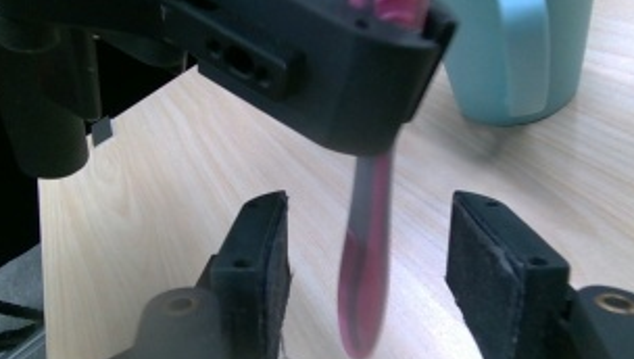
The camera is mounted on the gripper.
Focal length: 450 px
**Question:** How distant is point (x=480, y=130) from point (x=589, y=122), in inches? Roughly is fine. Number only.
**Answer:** 2

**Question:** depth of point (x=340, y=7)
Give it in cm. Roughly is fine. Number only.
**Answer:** 7

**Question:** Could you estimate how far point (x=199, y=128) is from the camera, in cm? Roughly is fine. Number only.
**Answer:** 39

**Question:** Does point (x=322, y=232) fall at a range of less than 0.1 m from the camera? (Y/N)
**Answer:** N

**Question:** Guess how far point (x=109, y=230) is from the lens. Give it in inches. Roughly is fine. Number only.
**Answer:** 13

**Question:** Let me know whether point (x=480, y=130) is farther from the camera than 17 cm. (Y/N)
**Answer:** Y

